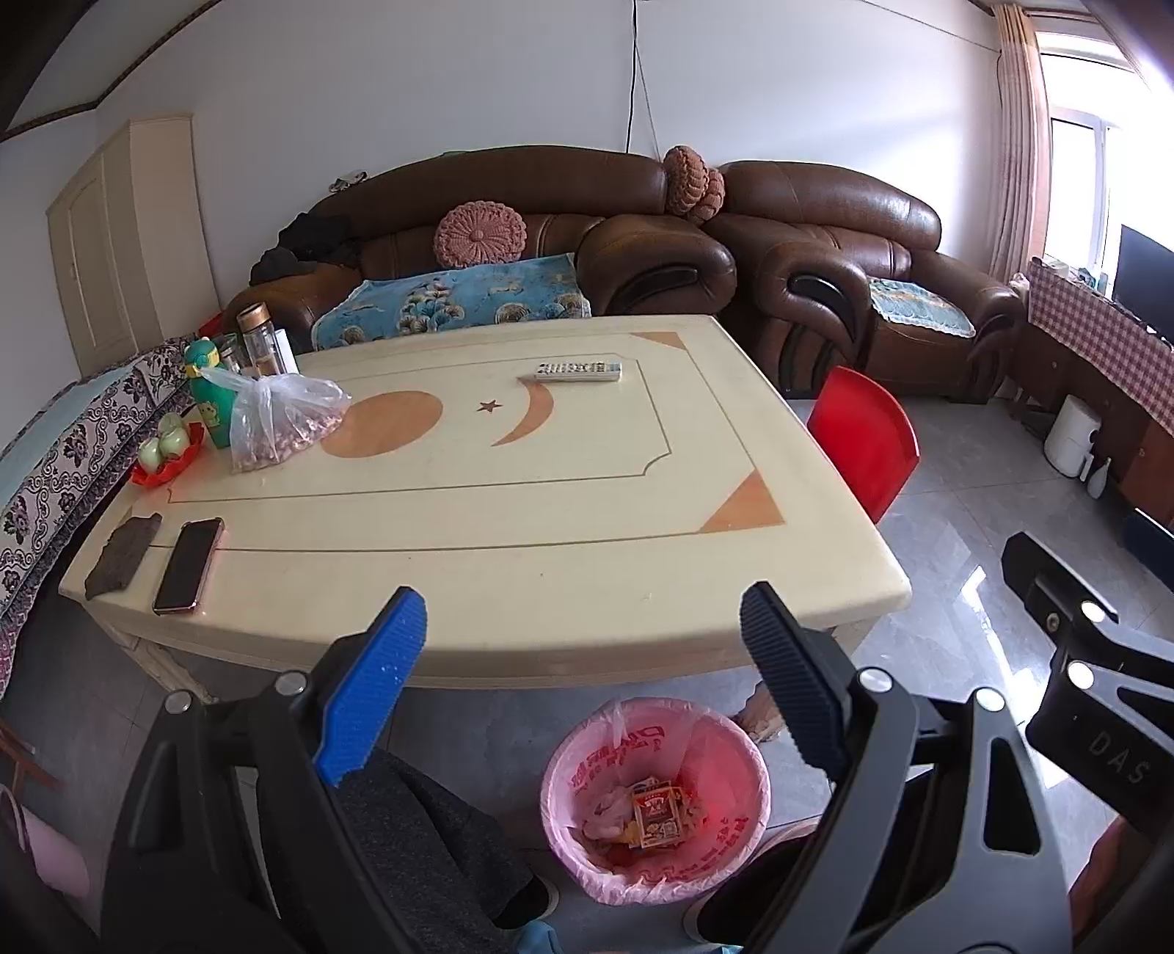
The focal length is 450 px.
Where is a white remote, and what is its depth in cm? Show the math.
Position in the image: (552, 369)
Endpoints: (535, 371), (621, 371)
Span in the image = 621 − 535 = 86 px
Real span ≈ 14.0 cm
Depth = focal length × real span / span in the image = 450 × 14.0 / 86 = 73.3 cm
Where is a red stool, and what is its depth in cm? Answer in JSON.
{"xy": [862, 428], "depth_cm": 66.9}
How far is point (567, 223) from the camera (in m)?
1.649
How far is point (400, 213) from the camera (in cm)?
160.4
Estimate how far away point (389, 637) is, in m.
0.097
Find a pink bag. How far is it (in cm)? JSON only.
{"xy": [633, 740], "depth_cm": 53.5}
